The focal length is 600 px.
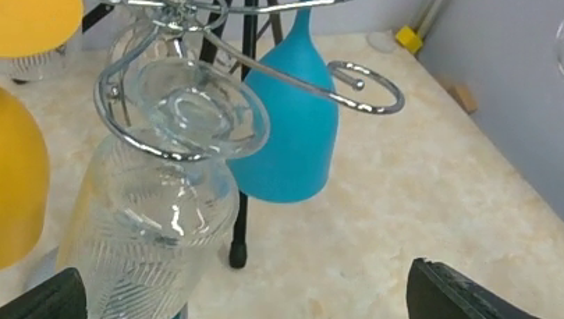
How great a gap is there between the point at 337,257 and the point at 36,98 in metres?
0.39

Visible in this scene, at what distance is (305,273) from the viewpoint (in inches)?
24.78

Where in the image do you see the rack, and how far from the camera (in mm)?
[178, 4], 311 mm

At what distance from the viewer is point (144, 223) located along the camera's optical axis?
240 mm

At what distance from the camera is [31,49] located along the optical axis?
230 mm

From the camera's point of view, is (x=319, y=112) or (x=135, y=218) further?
(x=319, y=112)

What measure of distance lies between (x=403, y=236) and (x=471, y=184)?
0.551ft

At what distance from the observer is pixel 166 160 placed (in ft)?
0.72

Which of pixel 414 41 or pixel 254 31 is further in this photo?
pixel 414 41

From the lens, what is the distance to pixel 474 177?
84.3cm

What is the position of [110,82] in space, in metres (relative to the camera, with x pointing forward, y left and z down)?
(0.230, 0.066, -0.029)

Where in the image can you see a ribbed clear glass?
(149, 233)

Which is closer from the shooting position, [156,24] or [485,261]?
[156,24]

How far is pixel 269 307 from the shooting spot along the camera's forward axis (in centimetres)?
58.6

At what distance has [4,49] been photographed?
0.23m

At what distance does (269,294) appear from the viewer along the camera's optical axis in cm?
59.7

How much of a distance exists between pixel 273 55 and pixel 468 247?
44.3 centimetres

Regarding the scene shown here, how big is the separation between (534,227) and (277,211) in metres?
0.36

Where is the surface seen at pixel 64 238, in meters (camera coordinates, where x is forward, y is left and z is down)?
(0.279, 0.103, 0.038)
